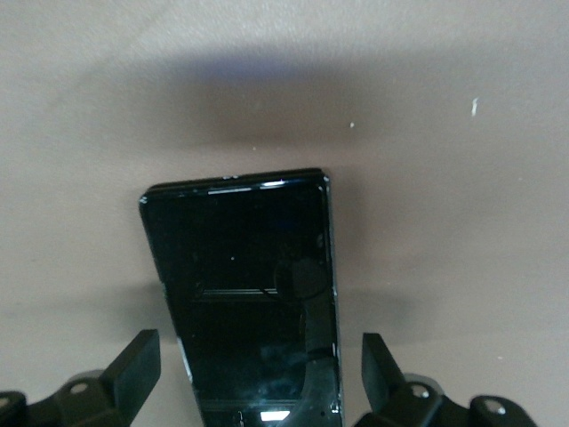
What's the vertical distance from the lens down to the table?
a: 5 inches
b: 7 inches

a

